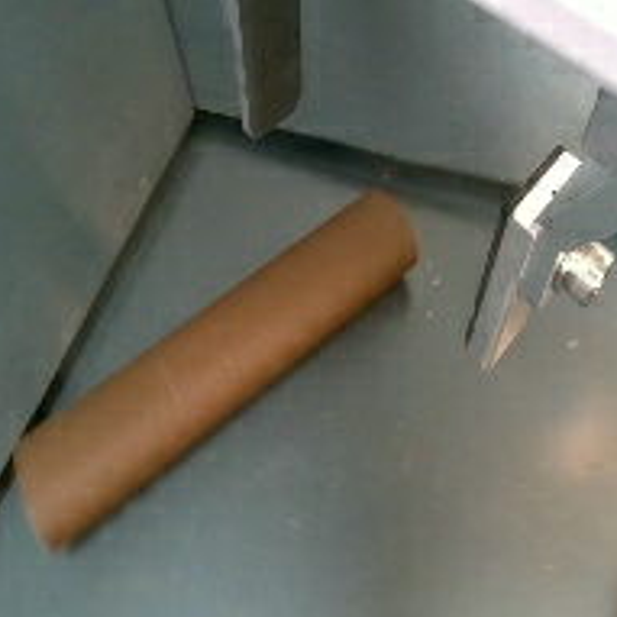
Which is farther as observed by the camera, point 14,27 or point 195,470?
point 14,27

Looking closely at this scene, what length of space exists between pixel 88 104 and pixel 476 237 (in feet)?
0.570

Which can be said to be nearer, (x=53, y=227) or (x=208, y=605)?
(x=208, y=605)

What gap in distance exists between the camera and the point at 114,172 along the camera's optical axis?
8.85 inches

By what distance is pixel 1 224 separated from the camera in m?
0.192

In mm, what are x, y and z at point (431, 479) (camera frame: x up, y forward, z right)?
(-45, 174, 43)

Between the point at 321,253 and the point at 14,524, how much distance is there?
0.426 ft

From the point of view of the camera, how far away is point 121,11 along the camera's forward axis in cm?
23.7

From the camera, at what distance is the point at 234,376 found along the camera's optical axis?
17.7cm

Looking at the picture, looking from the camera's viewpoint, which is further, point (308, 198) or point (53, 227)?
point (308, 198)

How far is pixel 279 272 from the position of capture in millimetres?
191

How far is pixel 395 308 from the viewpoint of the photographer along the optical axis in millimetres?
208

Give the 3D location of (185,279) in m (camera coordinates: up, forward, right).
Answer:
(0.009, 0.223, -0.053)

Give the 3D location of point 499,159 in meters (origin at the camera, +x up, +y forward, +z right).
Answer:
(0.049, 0.218, 0.084)

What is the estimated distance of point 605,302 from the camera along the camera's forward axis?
200mm

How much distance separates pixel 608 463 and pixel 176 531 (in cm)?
15.1

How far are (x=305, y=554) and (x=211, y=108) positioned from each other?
171mm

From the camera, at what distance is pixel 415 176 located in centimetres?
24.0

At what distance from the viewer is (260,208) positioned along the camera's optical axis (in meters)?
0.238

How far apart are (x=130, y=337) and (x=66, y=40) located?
0.099m

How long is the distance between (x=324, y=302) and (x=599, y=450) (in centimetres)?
10.6

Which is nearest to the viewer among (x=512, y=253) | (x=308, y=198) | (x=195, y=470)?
(x=512, y=253)

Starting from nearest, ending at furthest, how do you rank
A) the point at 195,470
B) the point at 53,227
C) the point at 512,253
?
the point at 512,253
the point at 195,470
the point at 53,227
